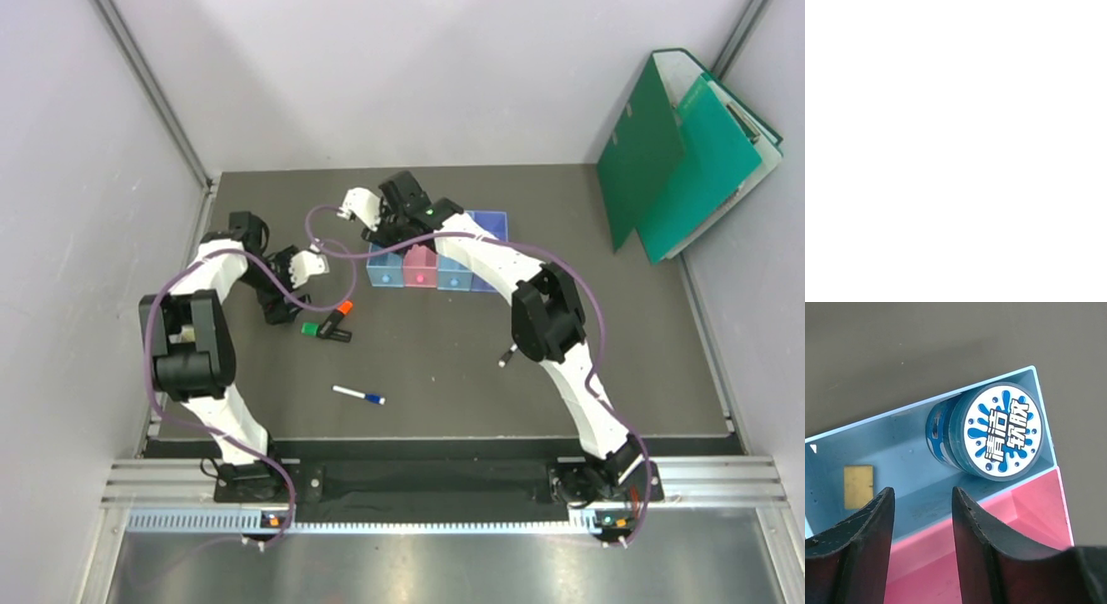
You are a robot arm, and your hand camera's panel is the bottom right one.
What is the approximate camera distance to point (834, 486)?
0.654 feet

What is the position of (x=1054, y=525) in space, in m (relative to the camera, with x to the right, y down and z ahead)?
(0.081, 0.060, 0.229)

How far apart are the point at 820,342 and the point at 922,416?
9.5 cm

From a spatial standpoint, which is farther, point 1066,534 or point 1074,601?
point 1066,534

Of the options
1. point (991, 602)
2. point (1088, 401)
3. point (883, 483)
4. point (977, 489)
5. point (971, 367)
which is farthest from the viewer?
point (1088, 401)

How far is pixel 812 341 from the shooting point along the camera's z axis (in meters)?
0.183

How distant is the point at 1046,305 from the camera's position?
0.864ft

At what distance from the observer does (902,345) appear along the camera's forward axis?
211 millimetres

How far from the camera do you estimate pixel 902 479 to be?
22.2cm

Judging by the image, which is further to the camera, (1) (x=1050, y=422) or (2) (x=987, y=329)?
(1) (x=1050, y=422)

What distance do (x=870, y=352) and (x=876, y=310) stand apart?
0.032m

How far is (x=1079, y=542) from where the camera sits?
1.091 ft

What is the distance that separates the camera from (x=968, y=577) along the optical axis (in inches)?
3.55

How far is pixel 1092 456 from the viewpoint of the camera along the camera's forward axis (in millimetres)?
319

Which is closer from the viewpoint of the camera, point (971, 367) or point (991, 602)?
point (991, 602)

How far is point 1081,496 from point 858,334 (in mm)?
288

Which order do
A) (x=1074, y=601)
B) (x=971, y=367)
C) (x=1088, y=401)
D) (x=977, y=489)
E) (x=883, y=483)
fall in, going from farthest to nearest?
1. (x=1088, y=401)
2. (x=971, y=367)
3. (x=883, y=483)
4. (x=977, y=489)
5. (x=1074, y=601)

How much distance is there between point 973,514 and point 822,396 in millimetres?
154

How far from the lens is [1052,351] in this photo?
0.899 feet

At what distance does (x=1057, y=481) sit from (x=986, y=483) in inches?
2.12

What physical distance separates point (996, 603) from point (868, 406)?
0.588 feet

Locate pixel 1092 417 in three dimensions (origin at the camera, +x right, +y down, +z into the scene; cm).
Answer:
(15.0, -3.9, 31.0)

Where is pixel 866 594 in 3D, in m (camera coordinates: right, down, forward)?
(-0.026, 0.042, 0.076)
